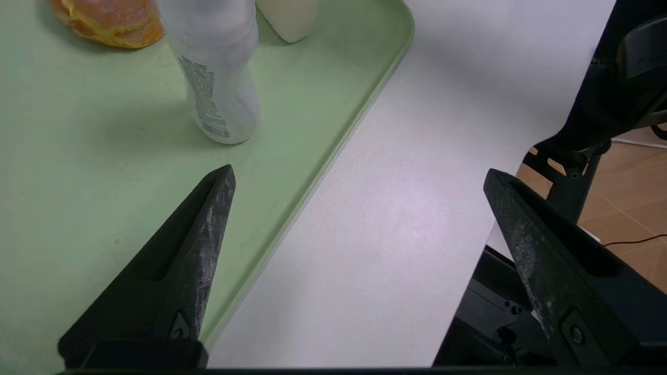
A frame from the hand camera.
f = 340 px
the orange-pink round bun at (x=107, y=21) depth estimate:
21.5 cm
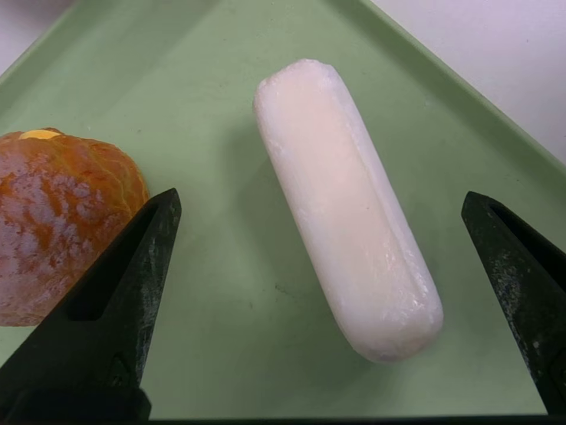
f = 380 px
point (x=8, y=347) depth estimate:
17.1 cm
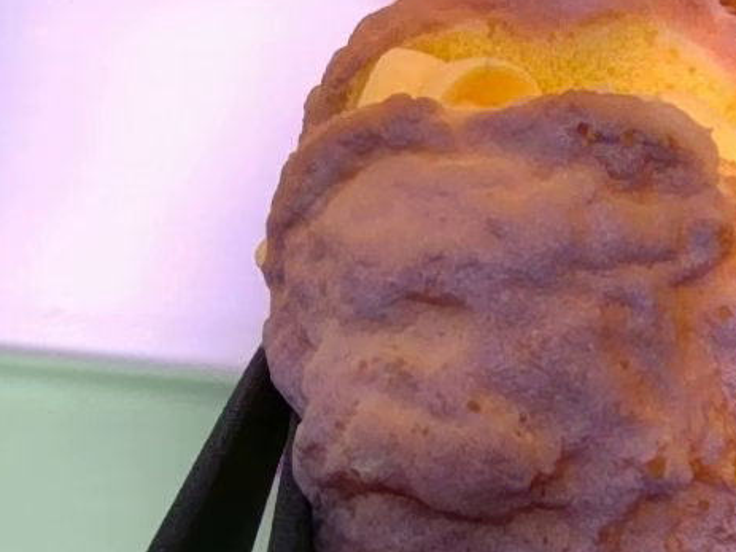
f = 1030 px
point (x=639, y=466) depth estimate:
8.2 cm
